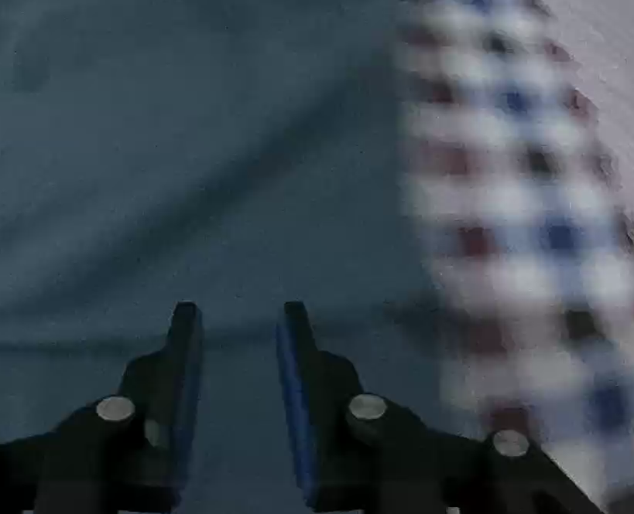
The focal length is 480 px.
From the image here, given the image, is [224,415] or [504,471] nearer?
[504,471]

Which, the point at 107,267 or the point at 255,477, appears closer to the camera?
the point at 255,477

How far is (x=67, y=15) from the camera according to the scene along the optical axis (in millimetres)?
263

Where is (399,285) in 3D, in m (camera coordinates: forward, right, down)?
(0.203, 0.036, 0.013)

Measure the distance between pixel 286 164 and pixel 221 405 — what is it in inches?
4.59

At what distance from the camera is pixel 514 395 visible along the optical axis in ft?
0.620

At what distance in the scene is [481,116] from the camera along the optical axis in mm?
271

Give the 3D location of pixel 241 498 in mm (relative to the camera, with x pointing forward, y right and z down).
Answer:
(162, -24, 92)

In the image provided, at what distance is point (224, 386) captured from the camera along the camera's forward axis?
0.589ft

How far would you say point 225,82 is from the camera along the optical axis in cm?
24.7

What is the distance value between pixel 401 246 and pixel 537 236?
8.4cm

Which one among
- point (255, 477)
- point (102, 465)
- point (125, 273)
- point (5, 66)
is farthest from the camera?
point (5, 66)

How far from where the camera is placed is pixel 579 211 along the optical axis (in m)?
0.242

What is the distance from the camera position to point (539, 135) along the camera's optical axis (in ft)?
0.871

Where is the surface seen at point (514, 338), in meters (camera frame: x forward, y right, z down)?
(0.208, 0.093, 0.040)

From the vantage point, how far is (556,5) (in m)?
0.325

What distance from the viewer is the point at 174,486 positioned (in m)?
0.068

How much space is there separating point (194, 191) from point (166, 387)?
0.484ft

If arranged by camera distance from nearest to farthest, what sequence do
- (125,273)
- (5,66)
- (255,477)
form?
(255,477) → (125,273) → (5,66)

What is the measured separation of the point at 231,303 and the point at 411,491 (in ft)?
0.462

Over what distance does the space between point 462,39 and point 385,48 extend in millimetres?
82

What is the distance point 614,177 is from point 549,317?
11.0 centimetres
